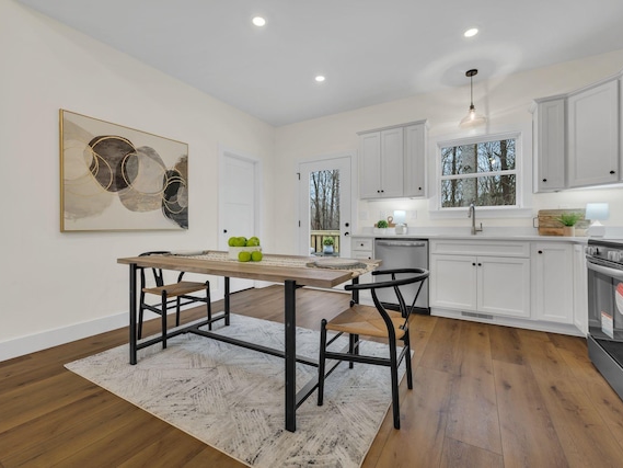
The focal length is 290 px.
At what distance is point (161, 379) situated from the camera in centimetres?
195

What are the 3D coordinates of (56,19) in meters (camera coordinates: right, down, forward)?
(-2.20, -1.85, 2.58)

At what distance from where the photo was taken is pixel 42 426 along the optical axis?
5.00 feet

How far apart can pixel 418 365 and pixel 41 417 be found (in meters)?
2.30

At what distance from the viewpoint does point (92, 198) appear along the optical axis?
2801 mm

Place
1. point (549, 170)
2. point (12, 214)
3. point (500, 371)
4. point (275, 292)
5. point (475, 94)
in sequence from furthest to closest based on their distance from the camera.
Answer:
point (275, 292) → point (475, 94) → point (549, 170) → point (12, 214) → point (500, 371)

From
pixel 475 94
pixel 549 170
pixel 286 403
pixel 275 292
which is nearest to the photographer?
pixel 286 403

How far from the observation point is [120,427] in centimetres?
150

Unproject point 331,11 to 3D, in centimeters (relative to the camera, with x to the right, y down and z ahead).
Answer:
(17, -188, 244)

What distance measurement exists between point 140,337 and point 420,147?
12.0 ft

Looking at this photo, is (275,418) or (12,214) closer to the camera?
(275,418)

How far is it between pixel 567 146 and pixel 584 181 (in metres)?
0.40

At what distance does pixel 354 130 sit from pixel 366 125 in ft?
0.68

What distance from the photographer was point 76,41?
272 cm

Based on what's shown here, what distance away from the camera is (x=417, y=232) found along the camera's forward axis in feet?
12.7

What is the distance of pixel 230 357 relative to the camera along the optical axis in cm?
228

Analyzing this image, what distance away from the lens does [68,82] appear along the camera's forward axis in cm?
267

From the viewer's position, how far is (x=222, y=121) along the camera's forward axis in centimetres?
421

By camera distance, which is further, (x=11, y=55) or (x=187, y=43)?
(x=187, y=43)

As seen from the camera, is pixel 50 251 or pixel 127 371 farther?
pixel 50 251

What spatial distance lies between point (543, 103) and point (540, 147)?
1.46 ft

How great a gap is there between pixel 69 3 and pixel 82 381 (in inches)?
114

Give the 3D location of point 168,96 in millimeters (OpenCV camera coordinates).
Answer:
(-1697, -1629, 3508)
